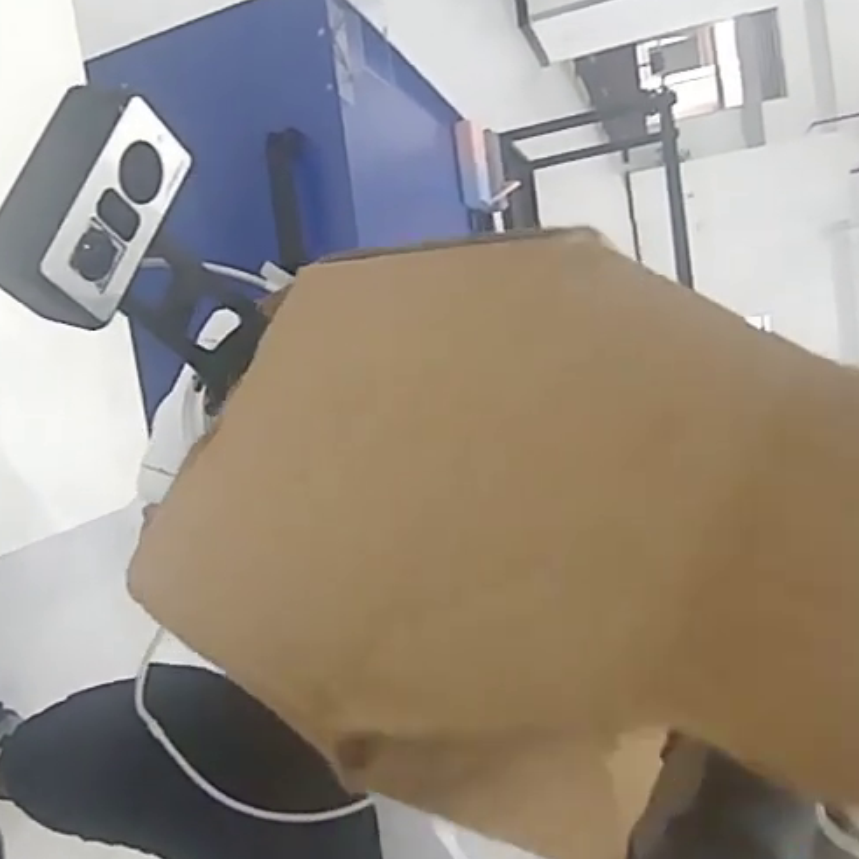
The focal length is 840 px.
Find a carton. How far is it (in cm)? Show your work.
Pixel: (513, 516)
Edge pixels: (479, 828), (683, 290)
Size in pixels = sqrt((683 - 479)^2 + (828 - 290)^2) = 575 px
Physical size ≈ 7.7 cm
Depth = focal length * physical size / size in pixels = 840 * 7.7 / 575 = 11.2 cm
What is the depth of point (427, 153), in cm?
102.6
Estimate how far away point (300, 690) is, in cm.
11.8
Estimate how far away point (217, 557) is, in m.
0.144
